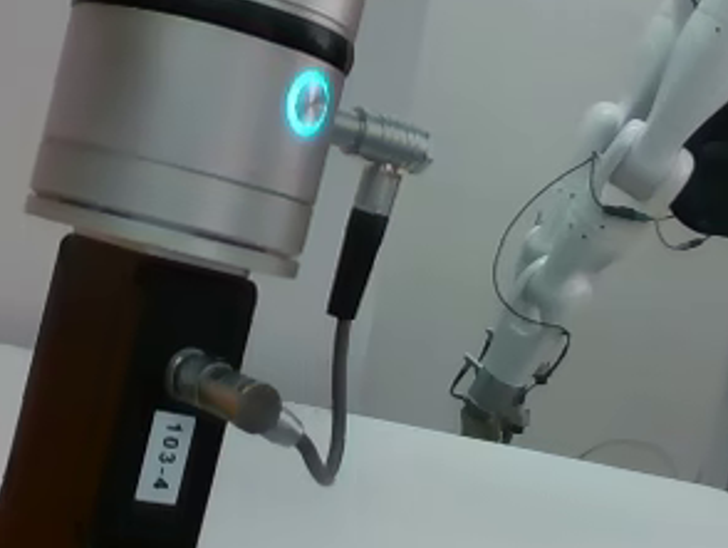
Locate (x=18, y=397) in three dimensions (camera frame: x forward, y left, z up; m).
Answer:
(0.695, 0.161, -0.058)

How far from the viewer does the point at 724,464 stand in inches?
83.81

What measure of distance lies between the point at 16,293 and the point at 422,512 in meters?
0.286

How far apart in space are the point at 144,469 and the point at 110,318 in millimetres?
27

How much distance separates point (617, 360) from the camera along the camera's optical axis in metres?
2.355

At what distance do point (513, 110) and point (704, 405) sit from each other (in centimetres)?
61.4

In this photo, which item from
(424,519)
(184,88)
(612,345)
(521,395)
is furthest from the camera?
(612,345)

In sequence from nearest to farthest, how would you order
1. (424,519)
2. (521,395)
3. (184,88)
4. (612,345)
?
(184,88) → (424,519) → (521,395) → (612,345)

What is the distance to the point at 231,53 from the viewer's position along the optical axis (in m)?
0.258

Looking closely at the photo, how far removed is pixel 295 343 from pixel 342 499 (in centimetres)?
17.5

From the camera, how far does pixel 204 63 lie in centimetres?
25.7

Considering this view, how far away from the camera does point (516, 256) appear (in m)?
2.085

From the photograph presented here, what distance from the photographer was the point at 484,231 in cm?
265.6

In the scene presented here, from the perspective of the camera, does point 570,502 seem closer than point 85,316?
No

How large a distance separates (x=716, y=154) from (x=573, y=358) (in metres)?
0.505

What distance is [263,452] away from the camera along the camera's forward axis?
68.2cm

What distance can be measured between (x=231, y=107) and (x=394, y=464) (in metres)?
0.457

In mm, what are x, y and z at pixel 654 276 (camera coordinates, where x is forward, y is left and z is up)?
(2335, -442, -4)

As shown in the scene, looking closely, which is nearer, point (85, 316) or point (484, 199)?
point (85, 316)

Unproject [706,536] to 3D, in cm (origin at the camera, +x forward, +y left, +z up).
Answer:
(67.9, -15.1, -11.6)

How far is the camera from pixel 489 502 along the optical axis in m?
0.672

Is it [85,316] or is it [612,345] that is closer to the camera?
[85,316]

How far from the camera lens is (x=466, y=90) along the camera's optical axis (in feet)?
8.576
